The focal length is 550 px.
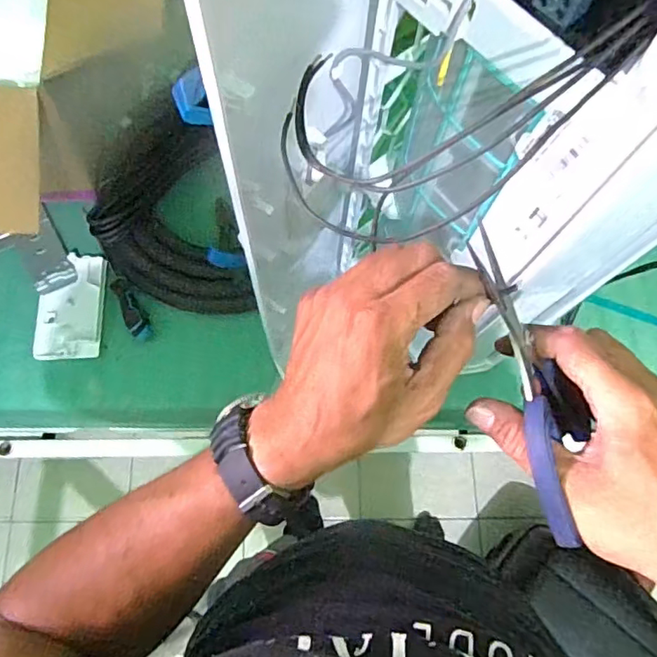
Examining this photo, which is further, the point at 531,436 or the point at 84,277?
the point at 84,277

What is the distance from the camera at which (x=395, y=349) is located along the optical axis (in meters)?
0.268

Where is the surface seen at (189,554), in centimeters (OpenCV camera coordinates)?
(-7.9, 12.8, 31.2)

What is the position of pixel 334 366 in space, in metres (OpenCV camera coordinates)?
(0.003, 0.019, 0.277)

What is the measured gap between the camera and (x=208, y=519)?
11.95 inches

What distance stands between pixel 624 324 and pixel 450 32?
662 millimetres

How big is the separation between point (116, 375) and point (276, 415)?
57.0 cm

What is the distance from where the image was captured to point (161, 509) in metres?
0.315

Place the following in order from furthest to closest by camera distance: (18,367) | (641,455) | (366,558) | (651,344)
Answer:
(651,344), (18,367), (366,558), (641,455)

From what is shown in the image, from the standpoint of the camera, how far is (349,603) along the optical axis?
0.361 meters

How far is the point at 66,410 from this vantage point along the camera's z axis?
78.7cm

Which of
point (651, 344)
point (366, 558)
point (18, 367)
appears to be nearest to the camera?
point (366, 558)

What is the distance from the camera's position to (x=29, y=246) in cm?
80.9

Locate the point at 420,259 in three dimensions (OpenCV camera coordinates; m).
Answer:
(0.047, -0.036, 0.285)

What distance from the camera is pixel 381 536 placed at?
1.438 feet

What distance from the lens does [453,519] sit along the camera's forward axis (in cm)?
137.9

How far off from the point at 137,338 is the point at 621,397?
67.3cm

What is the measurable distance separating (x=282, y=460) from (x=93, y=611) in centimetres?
14.5

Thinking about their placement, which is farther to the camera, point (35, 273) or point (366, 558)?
point (35, 273)

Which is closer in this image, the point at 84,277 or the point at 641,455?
the point at 641,455

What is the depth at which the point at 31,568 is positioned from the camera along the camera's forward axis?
33.2cm

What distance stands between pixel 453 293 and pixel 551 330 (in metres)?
0.069

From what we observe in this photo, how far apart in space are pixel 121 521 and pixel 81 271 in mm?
596
